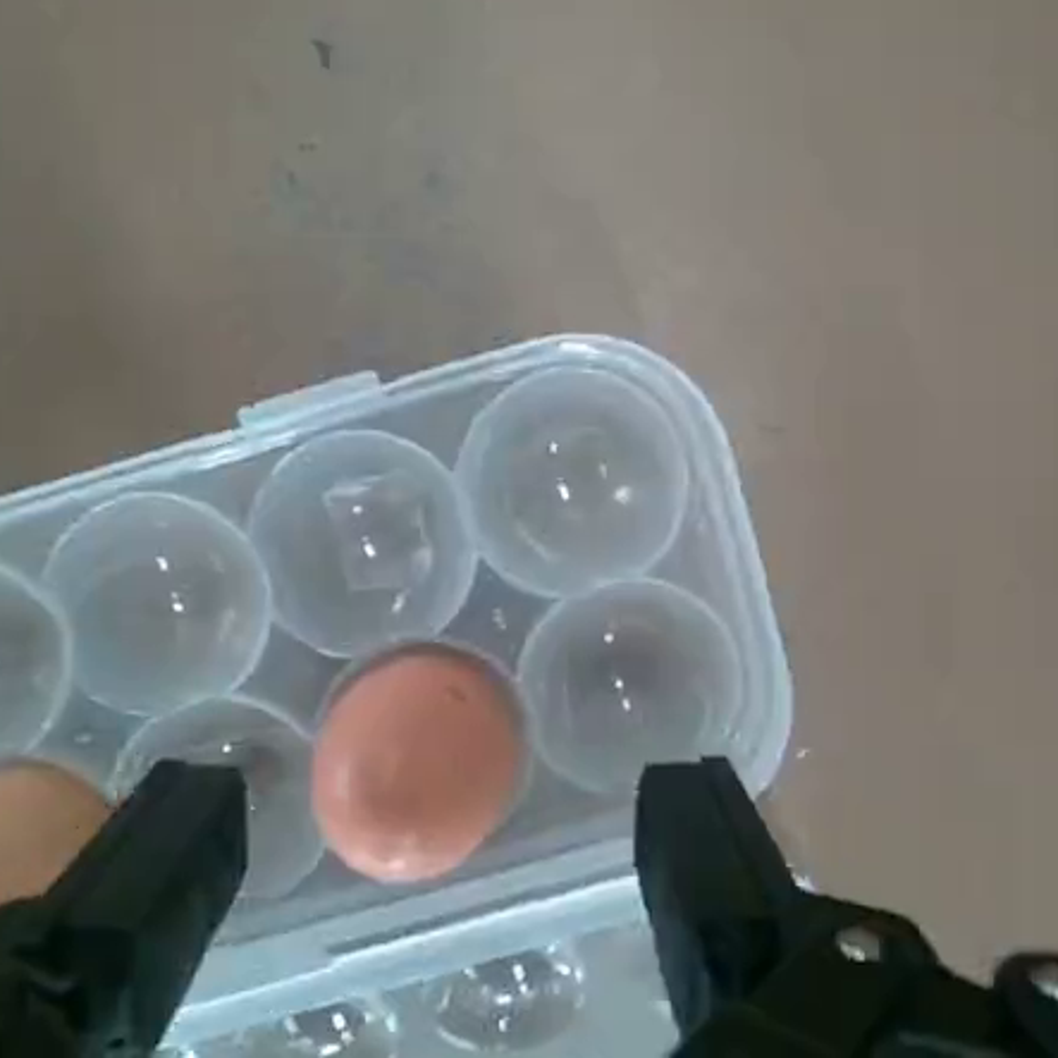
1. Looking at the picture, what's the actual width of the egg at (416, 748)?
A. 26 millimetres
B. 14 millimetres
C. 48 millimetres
C
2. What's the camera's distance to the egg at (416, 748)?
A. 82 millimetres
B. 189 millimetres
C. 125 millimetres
B
